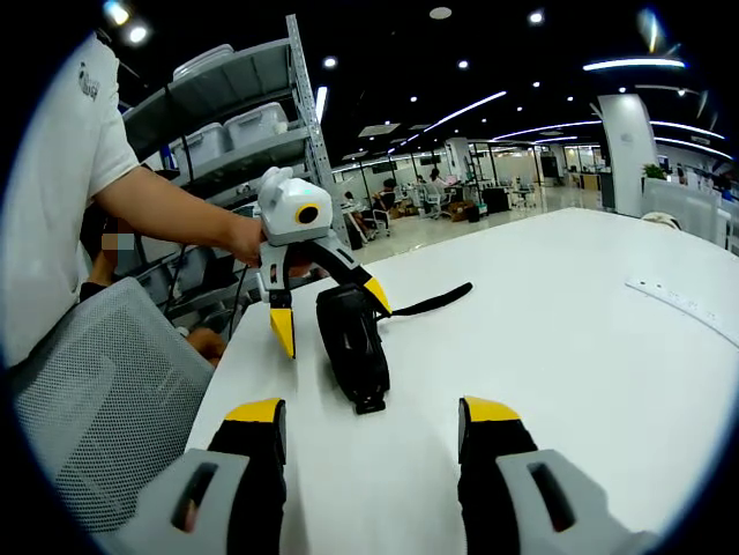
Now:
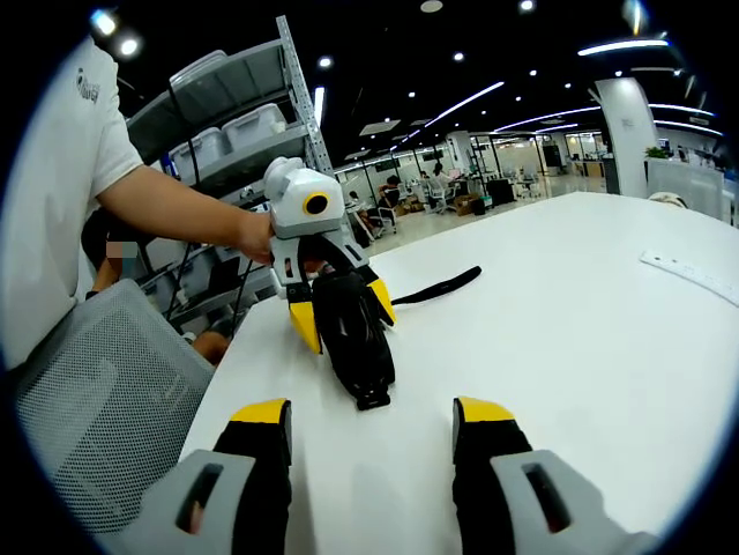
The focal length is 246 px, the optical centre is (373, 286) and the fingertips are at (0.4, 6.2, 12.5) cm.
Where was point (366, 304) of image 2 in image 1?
[366, 319]
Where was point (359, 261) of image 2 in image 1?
[352, 263]
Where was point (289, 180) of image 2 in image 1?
[281, 191]
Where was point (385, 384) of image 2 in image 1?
[381, 392]
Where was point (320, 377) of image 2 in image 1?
[319, 382]
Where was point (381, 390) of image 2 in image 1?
[377, 397]
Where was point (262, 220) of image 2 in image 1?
[254, 225]
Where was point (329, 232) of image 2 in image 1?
[319, 239]
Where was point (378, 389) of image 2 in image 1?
[375, 396]
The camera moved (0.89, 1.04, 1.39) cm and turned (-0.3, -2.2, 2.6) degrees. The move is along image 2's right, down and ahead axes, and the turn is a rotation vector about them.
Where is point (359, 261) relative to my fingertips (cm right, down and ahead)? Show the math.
In image 1: (352, 263)
Lens distortion: small
Without the rotation = (352, 263) rotated by (0.3, 2.2, -2.6) degrees = (360, 263)
Shift in y = 263 - 261 = 2 px, too small to triangulate
Estimated depth ≈ 27.0 cm
Right of the camera = (x - centre x) * depth / focal length = (359 - 373) * 27.0 / 246 = -1.5 cm
Down from the camera = (y - centre y) * depth / focal length = (261 - 286) * 27.0 / 246 = -2.7 cm
From the fingertips = (right, down, depth) - fingertips = (-1.5, -2.7, 27.0) - (0.4, 6.2, 12.5) = (-1.9, -8.9, 14.5) cm
Is that point where the fingertips would close? no
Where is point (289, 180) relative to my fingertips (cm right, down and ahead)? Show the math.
In image 1: (281, 191)
Lens distortion: too large to triangulate
Estimated depth ≈ 21.8 cm
Right of the camera ≈ -8.3 cm
Down from the camera ≈ -10.5 cm
From the fingertips = (right, down, depth) - fingertips = (-8.3, -10.5, 21.8) - (0.4, 6.2, 12.5) = (-8.7, -16.7, 9.3) cm
Is that point where the fingertips would close? no
